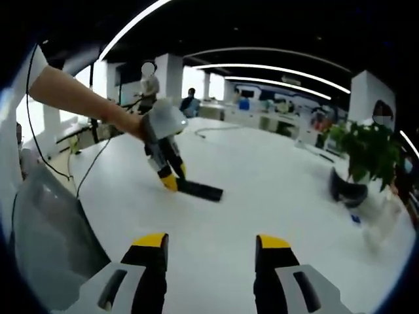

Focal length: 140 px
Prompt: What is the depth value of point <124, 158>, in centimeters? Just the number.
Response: 45.8

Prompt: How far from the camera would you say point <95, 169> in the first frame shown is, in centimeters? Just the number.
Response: 36.8

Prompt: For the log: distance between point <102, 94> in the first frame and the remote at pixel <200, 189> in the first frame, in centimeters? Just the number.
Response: 385.8

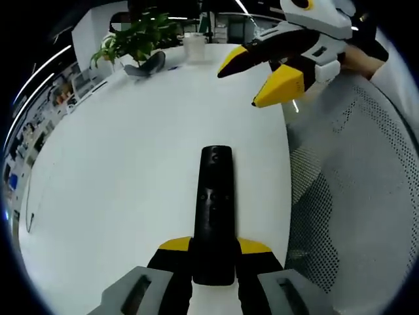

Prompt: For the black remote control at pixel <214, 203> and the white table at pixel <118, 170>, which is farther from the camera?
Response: white table

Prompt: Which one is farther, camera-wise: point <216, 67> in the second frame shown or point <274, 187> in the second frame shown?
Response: point <216, 67> in the second frame shown

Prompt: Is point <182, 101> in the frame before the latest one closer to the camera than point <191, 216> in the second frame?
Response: No

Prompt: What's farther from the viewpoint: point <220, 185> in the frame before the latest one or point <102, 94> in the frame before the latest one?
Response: point <102, 94> in the frame before the latest one

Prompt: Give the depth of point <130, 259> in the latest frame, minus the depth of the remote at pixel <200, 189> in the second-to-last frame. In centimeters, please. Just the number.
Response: -21.1

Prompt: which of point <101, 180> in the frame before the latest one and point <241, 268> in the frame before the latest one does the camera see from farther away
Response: point <101, 180> in the frame before the latest one

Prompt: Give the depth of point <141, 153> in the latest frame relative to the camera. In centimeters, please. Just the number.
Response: 18.9

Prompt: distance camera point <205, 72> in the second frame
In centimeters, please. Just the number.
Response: 36.4

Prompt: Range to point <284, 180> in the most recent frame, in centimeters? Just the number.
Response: 16.0

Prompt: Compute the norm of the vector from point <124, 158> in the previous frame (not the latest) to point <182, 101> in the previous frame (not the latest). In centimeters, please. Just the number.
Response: 254.1

